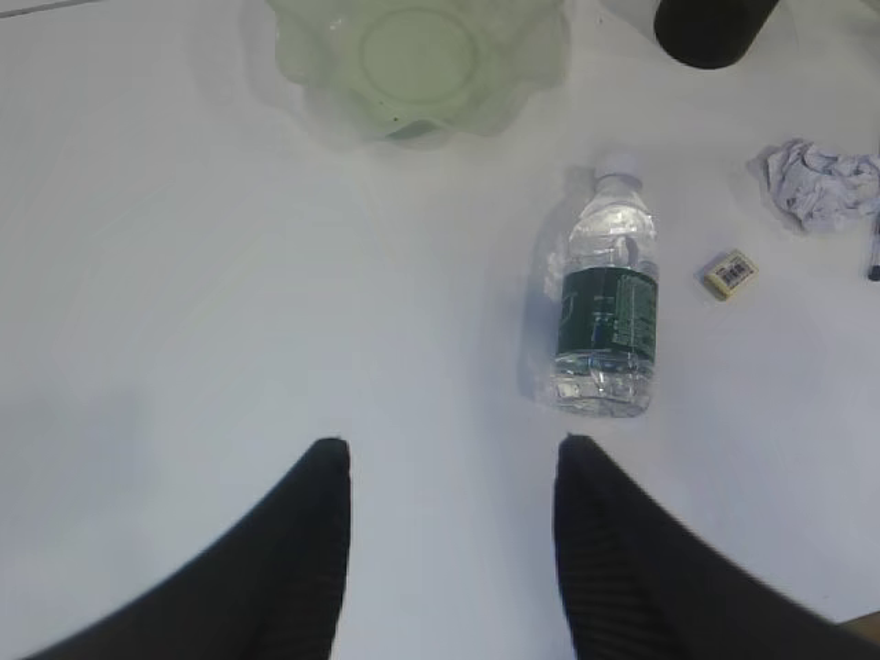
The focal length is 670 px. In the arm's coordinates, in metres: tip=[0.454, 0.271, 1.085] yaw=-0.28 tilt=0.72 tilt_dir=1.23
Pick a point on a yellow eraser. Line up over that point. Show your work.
Yellow eraser: at (734, 268)
Spot straight below the gripper: (420, 532)
Offset right in the picture ≈ 0.214 m
Offset up in the picture ≈ 0.175 m
Picture right, in the arm's axes = (cos(yaw), sin(yaw)) = (cos(-0.28), sin(-0.28)) = (0.961, -0.276)
Picture up, in the arm's axes = (-sin(yaw), cos(yaw)) = (0.276, 0.961)
Move = offset right × picture right + offset up × picture up = 0.214 × (0.961, -0.276) + 0.175 × (0.276, 0.961) = (0.254, 0.109) m
Goal = tip + move = (0.454, 0.271) + (0.254, 0.109) = (0.708, 0.380) m
Distance to move = √(0.254² + 0.109²) = 0.276 m
Lined up already (within 0.02 m)? 0.276 ≥ 0.02, so no
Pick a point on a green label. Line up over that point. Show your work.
Green label: at (609, 303)
Spot straight below the gripper: (420, 532)
Offset right in the picture ≈ 0.111 m
Offset up in the picture ≈ 0.131 m
Picture right, in the arm's axes = (cos(yaw), sin(yaw)) = (cos(-0.28), sin(-0.28)) = (0.961, -0.276)
Picture up, in the arm's axes = (-sin(yaw), cos(yaw)) = (0.276, 0.961)
Move = offset right × picture right + offset up × picture up = 0.111 × (0.961, -0.276) + 0.131 × (0.276, 0.961) = (0.143, 0.095) m
Goal = tip + move = (0.454, 0.271) + (0.143, 0.095) = (0.597, 0.366) m
Distance to move = √(0.143² + 0.095²) = 0.172 m
Lined up already (within 0.02 m)? 0.172 ≥ 0.02, so no
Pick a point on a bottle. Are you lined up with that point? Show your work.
Bottle: at (602, 370)
Spot straight below the gripper: (420, 532)
Offset right in the picture ≈ 0.105 m
Offset up in the picture ≈ 0.091 m
Picture right, in the arm's axes = (cos(yaw), sin(yaw)) = (cos(-0.28), sin(-0.28)) = (0.961, -0.276)
Picture up, in the arm's axes = (-sin(yaw), cos(yaw)) = (0.276, 0.961)
Move = offset right × picture right + offset up × picture up = 0.105 × (0.961, -0.276) + 0.091 × (0.276, 0.961) = (0.126, 0.058) m
Goal = tip + move = (0.454, 0.271) + (0.126, 0.058) = (0.580, 0.329) m
Distance to move = √(0.126² + 0.058²) = 0.139 m
Lined up (within 0.02 m)? 0.139 ≥ 0.02, so no
